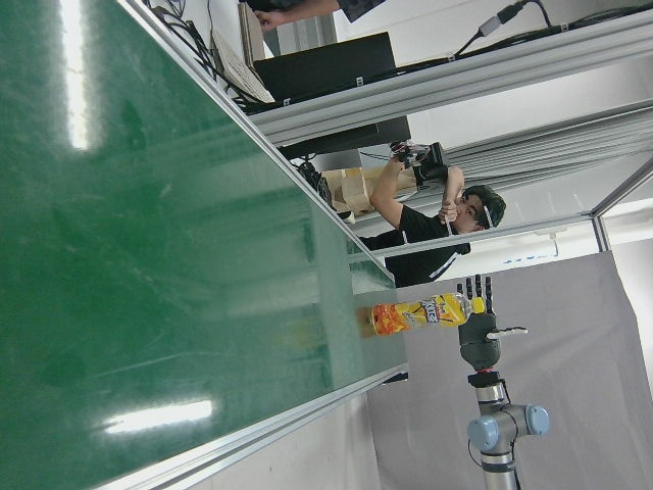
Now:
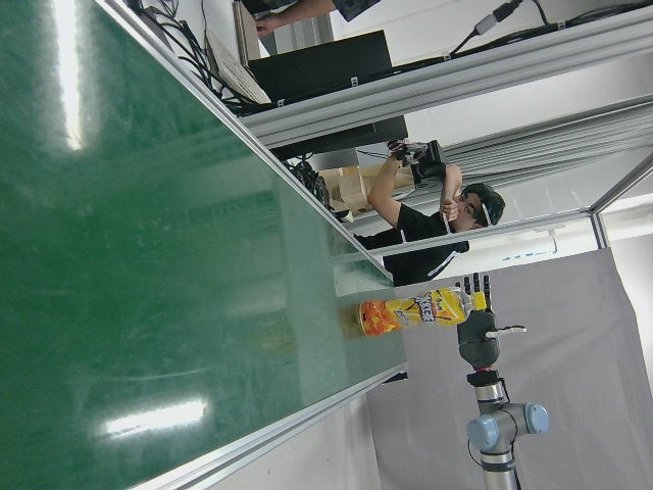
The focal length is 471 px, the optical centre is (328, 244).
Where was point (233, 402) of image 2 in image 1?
[237, 396]
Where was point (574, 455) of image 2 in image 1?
[574, 458]
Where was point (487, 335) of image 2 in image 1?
[488, 336]
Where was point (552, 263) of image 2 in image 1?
[553, 266]
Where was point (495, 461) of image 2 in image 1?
[495, 462]
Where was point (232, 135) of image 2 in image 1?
[241, 133]
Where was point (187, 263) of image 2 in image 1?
[194, 258]
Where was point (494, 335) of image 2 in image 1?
[495, 336]
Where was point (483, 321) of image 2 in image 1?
[484, 322]
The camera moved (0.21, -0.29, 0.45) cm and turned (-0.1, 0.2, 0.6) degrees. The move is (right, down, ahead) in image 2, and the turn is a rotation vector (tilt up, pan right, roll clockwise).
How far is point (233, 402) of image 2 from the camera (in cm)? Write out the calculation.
Same point in image 1: (237, 396)
Lens distortion: small
Without the rotation = (237, 396) rotated by (0.1, -0.2, -0.6) degrees = (237, 396)
Shift in y = 396 - 402 = -6 px, too small to triangulate
Estimated depth: about 31.9 cm
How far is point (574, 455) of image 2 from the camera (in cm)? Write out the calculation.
Same point in image 1: (574, 458)
Lens distortion: small
Without the rotation = (574, 458) rotated by (0.1, -0.2, -0.6) degrees = (574, 454)
Shift in y = 454 - 455 = -1 px, too small to triangulate
Estimated depth: about 152.3 cm
